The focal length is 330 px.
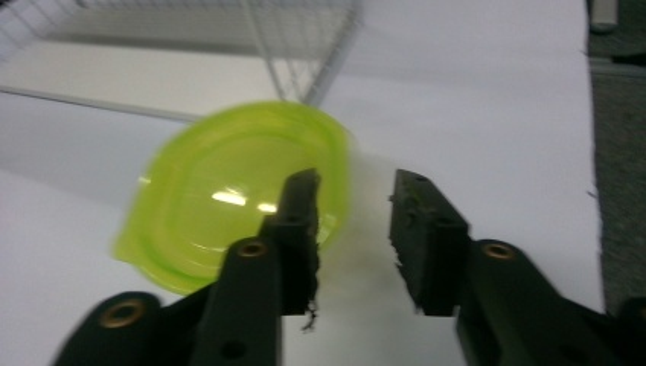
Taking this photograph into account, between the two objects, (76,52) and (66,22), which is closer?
(76,52)

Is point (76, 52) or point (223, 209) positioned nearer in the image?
point (223, 209)

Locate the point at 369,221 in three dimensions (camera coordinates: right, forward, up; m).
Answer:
(0.028, 0.195, -0.023)

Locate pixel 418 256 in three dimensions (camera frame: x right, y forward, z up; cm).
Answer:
(2.3, 8.1, -1.8)

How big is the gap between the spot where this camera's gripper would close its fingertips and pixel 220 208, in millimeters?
70

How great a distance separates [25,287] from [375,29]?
33.4cm

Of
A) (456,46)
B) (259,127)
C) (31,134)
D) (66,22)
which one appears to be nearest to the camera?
(259,127)

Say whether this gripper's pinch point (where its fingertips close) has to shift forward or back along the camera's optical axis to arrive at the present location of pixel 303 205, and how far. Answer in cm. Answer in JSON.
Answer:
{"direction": "back", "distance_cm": 2.8}

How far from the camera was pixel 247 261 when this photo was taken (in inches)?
2.71

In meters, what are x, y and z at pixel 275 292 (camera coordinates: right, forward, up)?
(-0.009, 0.060, -0.020)

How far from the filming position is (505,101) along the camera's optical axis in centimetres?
23.0

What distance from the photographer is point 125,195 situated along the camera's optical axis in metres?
0.24

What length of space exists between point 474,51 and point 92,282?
12.67 inches

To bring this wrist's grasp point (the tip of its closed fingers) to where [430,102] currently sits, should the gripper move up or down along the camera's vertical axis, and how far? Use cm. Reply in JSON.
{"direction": "up", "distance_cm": 6.5}

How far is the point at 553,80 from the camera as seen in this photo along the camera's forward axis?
23.3 cm

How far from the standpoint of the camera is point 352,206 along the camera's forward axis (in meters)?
0.20

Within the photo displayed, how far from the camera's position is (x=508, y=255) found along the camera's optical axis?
7.0cm

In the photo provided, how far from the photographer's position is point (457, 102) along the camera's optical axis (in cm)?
23.6

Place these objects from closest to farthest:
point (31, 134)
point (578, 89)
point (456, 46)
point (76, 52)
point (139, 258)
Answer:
point (139, 258)
point (578, 89)
point (456, 46)
point (31, 134)
point (76, 52)

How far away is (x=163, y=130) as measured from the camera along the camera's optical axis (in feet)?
0.92

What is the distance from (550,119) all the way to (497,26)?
0.11 m

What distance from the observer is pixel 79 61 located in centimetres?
35.4

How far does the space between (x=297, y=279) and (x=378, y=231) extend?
118 millimetres

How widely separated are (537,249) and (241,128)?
16.5 cm

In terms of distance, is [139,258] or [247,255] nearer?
[247,255]

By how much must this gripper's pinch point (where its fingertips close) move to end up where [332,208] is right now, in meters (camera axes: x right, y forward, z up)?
(-0.005, 0.008, -0.003)

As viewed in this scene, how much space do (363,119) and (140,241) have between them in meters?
0.17
